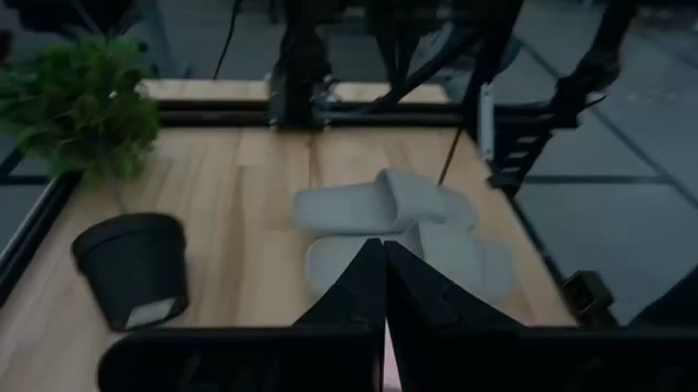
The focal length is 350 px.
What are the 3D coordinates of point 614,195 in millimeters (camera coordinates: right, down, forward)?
(1533, -22, 2032)

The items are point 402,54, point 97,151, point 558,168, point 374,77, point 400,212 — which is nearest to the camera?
point 402,54

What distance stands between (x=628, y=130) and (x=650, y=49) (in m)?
1.992

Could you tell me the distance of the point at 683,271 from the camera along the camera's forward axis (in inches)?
66.21

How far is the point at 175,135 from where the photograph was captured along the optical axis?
26.49 inches

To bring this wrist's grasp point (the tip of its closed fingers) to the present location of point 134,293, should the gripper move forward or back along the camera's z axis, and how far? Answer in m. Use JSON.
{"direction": "forward", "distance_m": 0.251}

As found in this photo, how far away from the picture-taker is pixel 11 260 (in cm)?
44.5

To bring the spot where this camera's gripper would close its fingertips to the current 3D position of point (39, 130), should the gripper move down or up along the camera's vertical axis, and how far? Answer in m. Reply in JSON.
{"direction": "up", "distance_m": 0.109}

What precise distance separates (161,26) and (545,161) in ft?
8.056

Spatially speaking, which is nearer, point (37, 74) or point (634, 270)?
point (37, 74)

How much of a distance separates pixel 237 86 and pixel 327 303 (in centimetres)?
83.3

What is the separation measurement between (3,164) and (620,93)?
13.991 feet

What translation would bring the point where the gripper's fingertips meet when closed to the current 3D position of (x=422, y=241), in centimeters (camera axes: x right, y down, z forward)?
(7.3, 3.0, 30.1)

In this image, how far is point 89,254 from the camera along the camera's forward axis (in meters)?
0.369

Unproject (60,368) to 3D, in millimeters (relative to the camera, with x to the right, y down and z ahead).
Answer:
(-316, 185, 380)

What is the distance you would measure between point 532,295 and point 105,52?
694mm

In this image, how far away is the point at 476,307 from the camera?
65 millimetres

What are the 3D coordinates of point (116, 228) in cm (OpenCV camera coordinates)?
(-25.3, 3.1, 37.7)

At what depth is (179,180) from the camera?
59.3cm

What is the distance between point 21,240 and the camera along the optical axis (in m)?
0.468

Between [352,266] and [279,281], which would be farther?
[279,281]

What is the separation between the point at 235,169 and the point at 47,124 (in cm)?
25.9

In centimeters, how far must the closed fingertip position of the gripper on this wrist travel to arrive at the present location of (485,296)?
34.5

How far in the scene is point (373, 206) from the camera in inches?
19.15

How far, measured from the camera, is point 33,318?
0.413m

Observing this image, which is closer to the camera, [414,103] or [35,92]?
[35,92]

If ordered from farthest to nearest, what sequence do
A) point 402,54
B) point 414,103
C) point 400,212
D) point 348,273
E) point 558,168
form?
point 558,168 > point 414,103 > point 400,212 > point 402,54 > point 348,273
